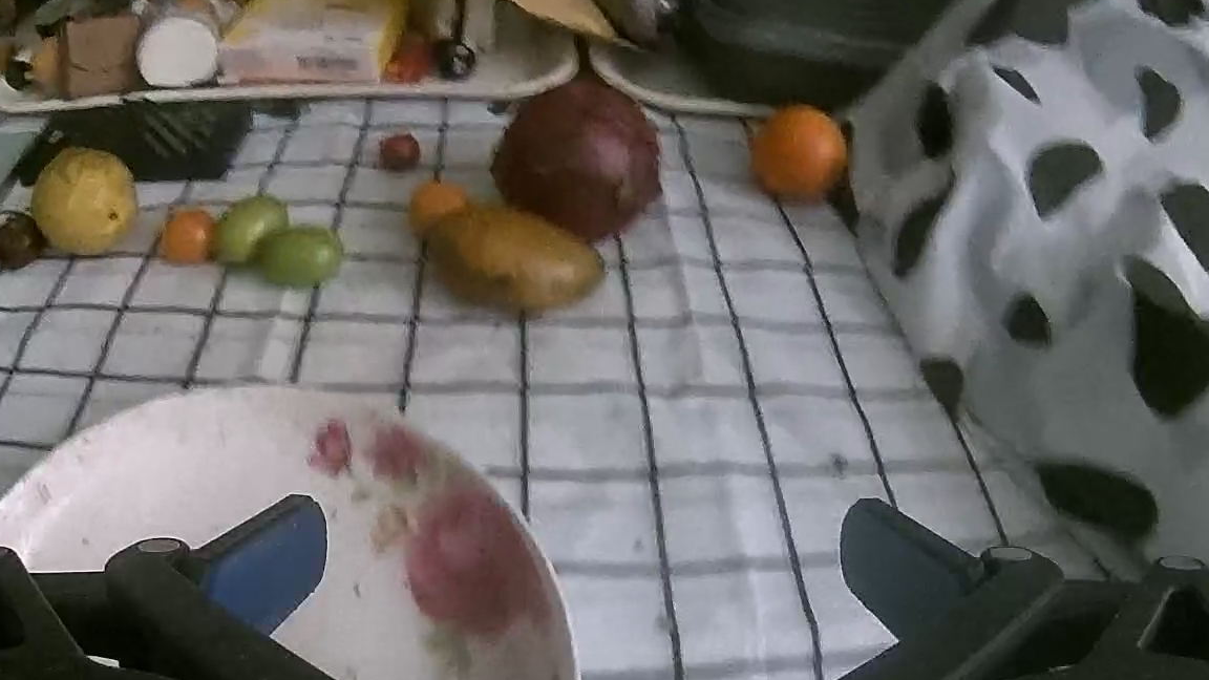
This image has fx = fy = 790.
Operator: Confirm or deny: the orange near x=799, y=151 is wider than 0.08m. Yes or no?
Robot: No
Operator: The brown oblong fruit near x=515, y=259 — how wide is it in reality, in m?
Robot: ~0.042m
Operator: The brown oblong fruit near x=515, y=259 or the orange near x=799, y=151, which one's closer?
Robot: The brown oblong fruit
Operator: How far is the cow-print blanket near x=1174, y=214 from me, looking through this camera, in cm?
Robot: ~30.7cm
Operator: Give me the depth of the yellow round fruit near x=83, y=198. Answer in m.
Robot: ~0.313m
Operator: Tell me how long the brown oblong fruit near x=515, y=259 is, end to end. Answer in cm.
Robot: ~7.6cm
